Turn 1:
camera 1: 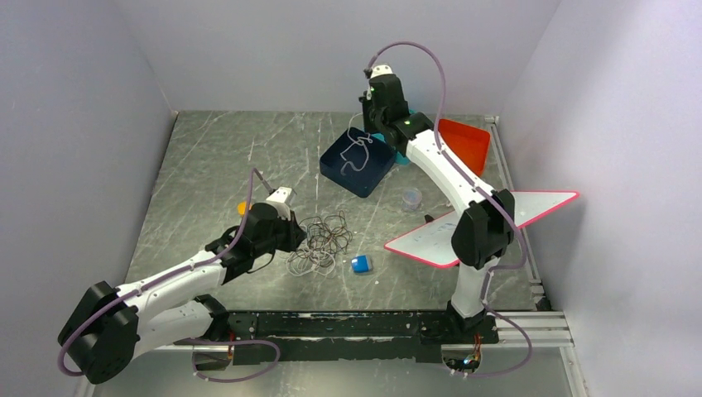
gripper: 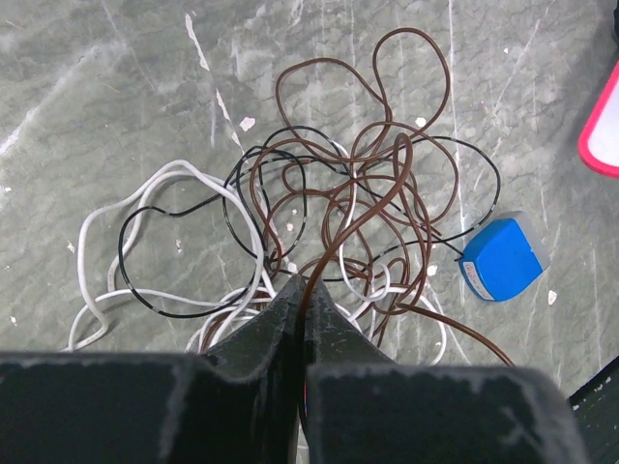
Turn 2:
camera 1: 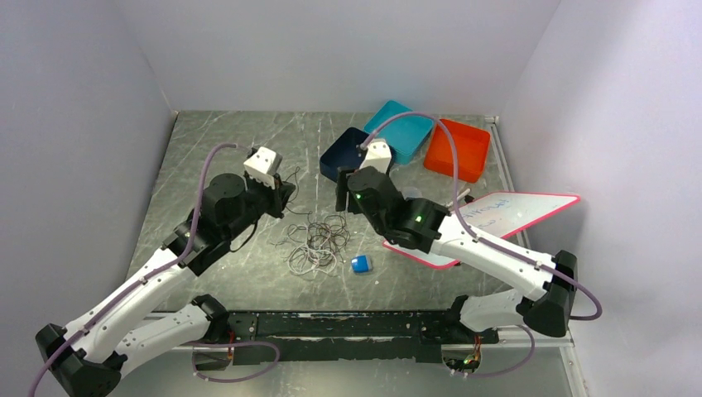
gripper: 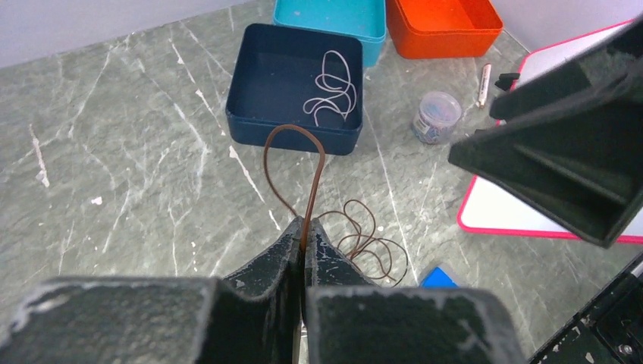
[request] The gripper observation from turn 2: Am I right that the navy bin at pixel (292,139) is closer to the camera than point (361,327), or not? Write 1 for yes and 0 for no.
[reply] 0
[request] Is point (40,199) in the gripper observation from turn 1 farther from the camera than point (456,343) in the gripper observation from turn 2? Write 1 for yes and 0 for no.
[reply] 1
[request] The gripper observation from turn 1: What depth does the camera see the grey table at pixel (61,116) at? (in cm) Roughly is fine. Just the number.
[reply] 20
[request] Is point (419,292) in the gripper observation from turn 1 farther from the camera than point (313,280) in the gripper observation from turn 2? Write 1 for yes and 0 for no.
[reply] 1
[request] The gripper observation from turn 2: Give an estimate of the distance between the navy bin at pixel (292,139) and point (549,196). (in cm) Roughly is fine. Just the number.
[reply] 34
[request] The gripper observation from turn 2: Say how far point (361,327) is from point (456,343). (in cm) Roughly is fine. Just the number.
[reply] 1
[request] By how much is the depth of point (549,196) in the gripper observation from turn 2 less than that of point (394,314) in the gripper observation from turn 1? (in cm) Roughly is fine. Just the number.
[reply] 10
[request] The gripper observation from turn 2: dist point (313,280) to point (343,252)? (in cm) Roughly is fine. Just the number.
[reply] 35
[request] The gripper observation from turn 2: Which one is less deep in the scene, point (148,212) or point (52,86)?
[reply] point (148,212)
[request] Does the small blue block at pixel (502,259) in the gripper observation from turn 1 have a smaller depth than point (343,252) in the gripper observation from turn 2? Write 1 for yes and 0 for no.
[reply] 1
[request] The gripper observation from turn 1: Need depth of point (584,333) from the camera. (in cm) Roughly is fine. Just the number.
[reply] 30
